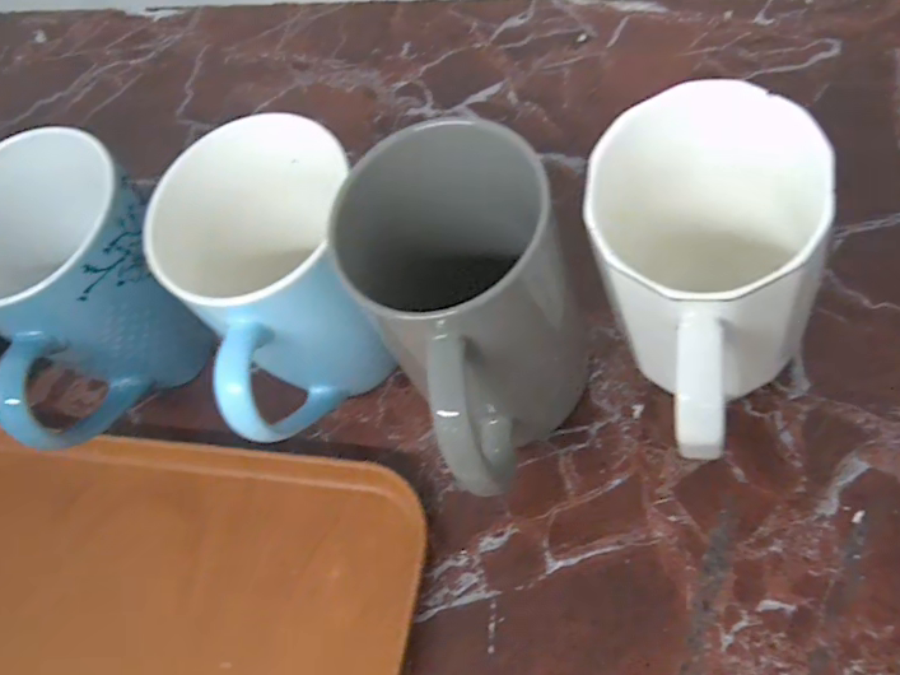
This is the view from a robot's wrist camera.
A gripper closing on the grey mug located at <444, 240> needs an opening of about 6.7 cm.
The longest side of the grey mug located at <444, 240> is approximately 12.9 cm.
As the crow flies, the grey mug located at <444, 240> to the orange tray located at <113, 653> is 22.2 cm.
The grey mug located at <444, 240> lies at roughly 35.5 cm from the camera.
